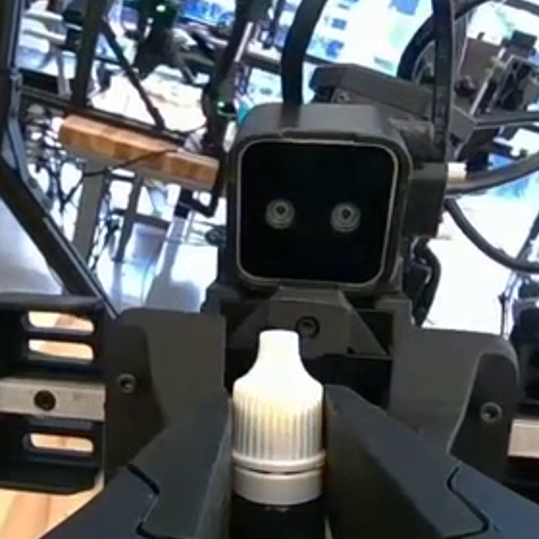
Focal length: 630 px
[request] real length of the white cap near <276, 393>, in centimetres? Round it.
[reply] ~3 centimeters
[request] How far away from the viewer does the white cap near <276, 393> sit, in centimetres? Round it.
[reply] ~9 centimeters
